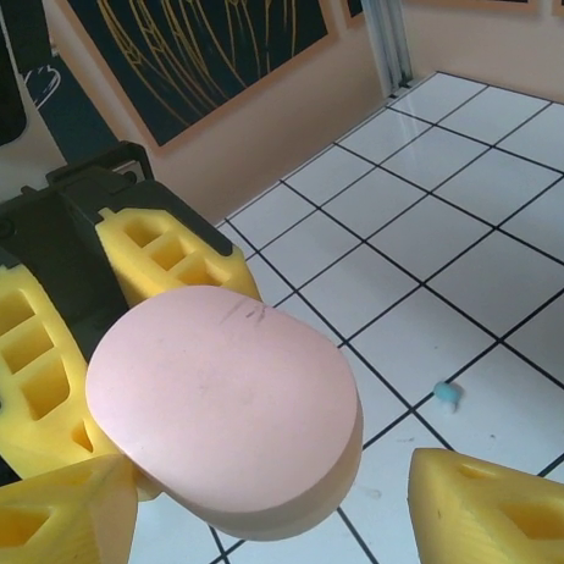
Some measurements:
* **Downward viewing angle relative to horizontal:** 43°
